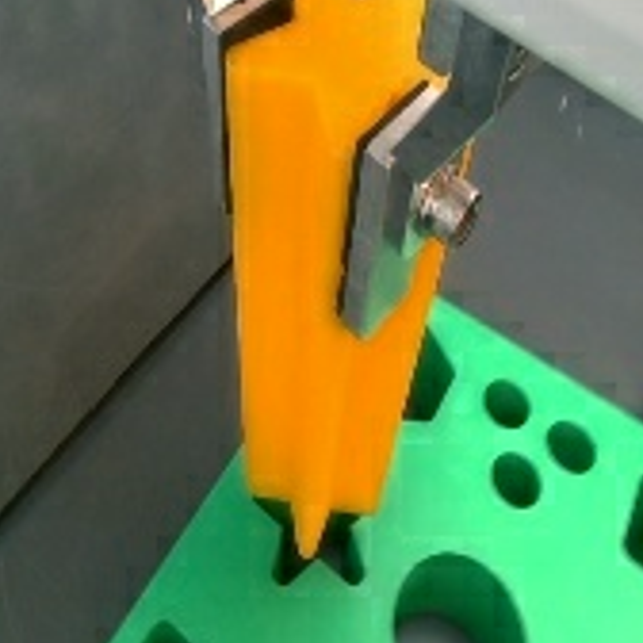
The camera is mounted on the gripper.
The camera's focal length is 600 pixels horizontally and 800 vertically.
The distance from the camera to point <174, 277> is 37.4 cm.
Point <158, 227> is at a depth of 36.7 cm.
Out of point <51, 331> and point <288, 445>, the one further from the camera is point <51, 331>.
